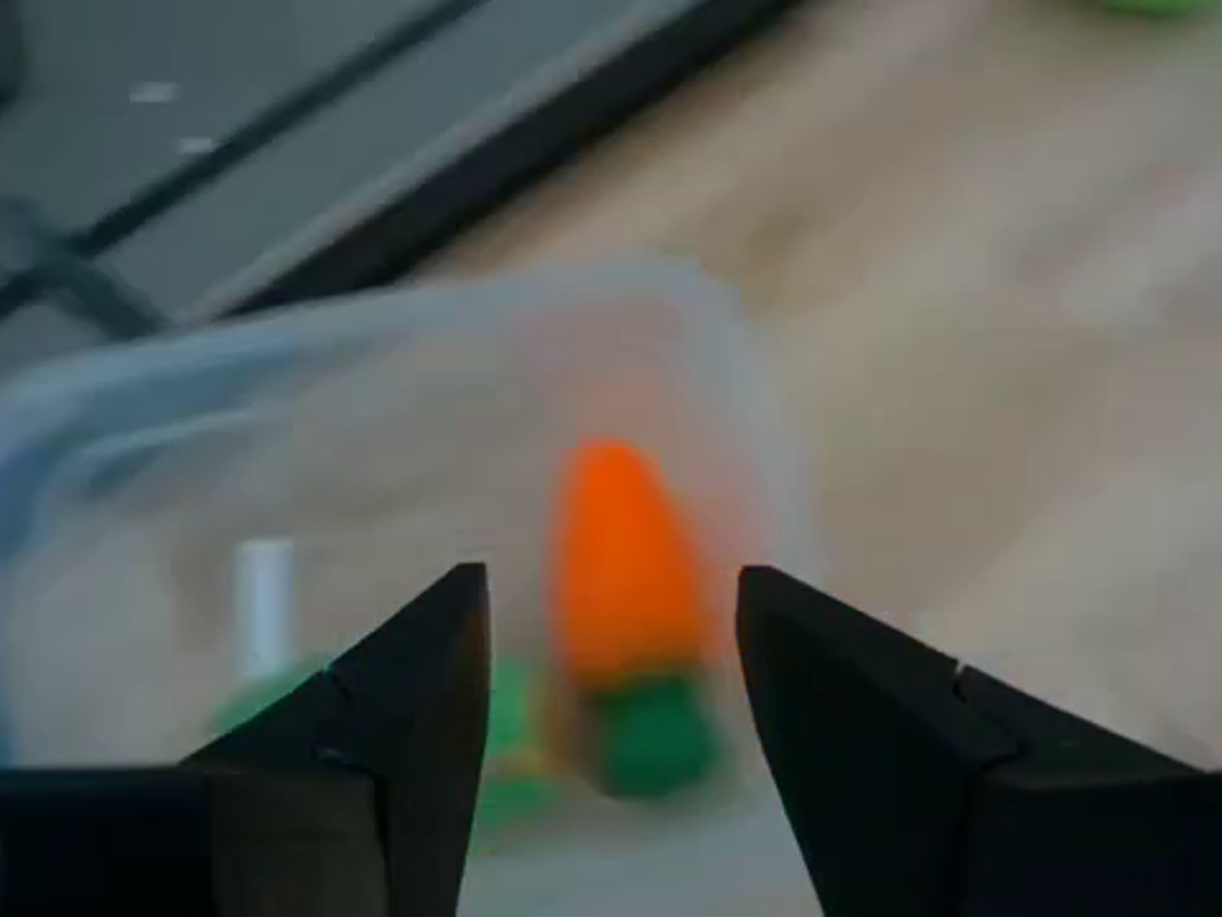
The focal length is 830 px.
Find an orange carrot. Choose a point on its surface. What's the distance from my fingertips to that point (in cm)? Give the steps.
Where the fingertips would meet: pixel (618, 610), depth ≈ 11.0 cm
Orange carrot: pixel (627, 561), depth ≈ 20.1 cm
Forward = object depth − fingertip depth = 20.1 − 11.0 = 9.1 cm
Right of the fingertips ≈ 1.1 cm
Down from the fingertips ≈ 0.4 cm
Straight-line distance = √(forward² + right² + down²) = √(9.1² + 1.1² + 0.4²) = 9.2 cm
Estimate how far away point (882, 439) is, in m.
0.239
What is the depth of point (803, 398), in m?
0.246
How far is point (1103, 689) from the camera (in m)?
0.209
